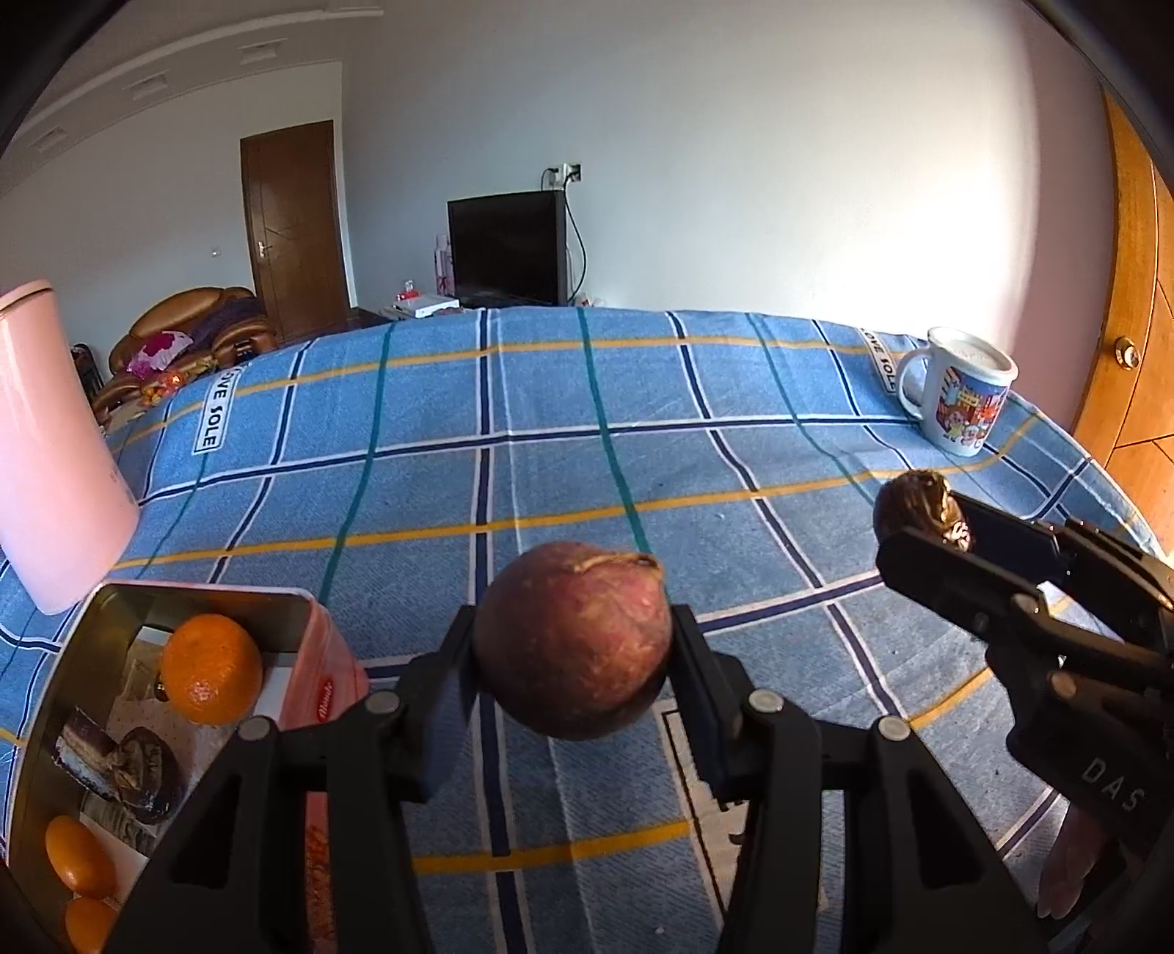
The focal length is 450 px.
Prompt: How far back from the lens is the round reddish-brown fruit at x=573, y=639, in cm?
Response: about 8.5 centimetres

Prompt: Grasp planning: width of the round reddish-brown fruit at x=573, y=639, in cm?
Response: about 4.4 centimetres

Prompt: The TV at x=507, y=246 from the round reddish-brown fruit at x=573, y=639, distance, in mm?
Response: about 1768 millimetres

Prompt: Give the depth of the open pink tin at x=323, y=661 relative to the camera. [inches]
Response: about 4.8 inches

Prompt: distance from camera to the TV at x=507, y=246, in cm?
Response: about 151.5 centimetres

